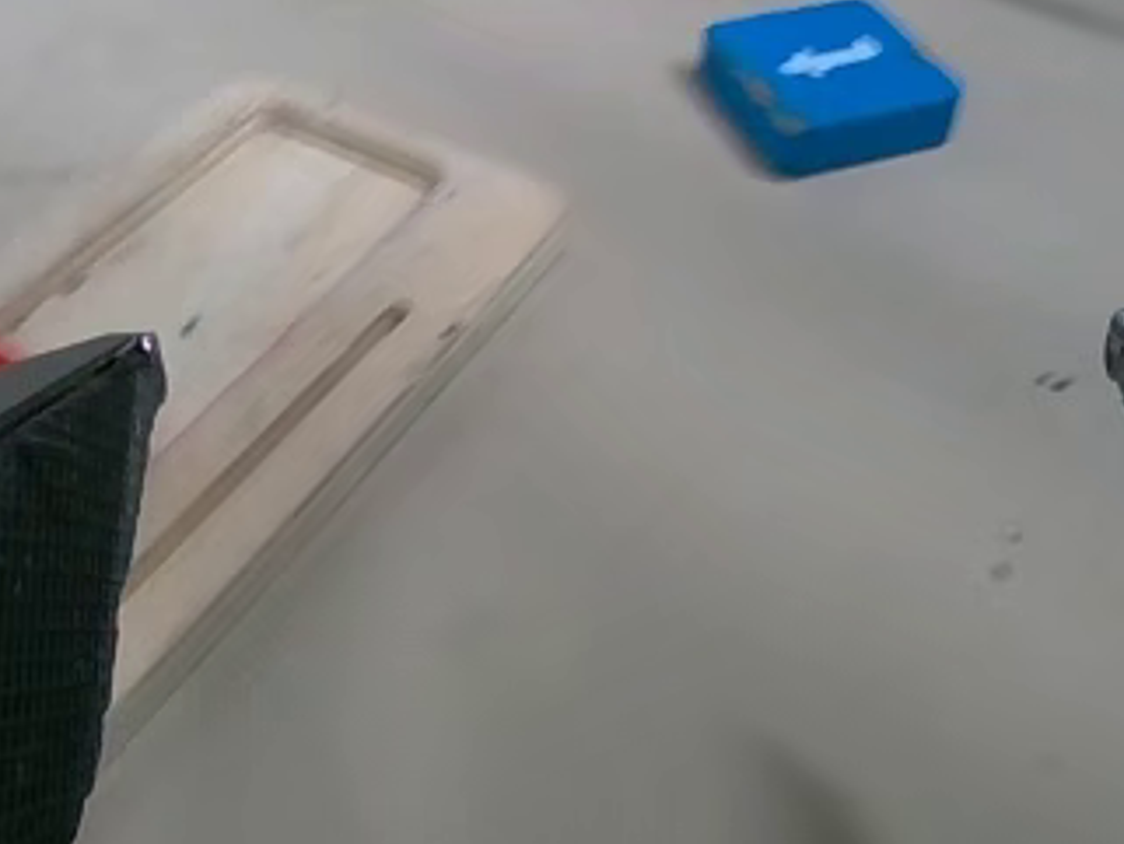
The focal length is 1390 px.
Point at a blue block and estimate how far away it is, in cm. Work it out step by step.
Position in the image: (824, 85)
Edges: (722, 107), (935, 64)
Size in pixels = sqrt((935 - 722)^2 + (107 - 64)^2) = 217 px
True size: about 3.3 cm
Depth = focal length * true size / size in pixels = 1390 * 3.3 / 217 = 21.1 cm
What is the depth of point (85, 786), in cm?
8.5
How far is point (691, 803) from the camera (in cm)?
13.2
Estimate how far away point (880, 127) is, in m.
0.206
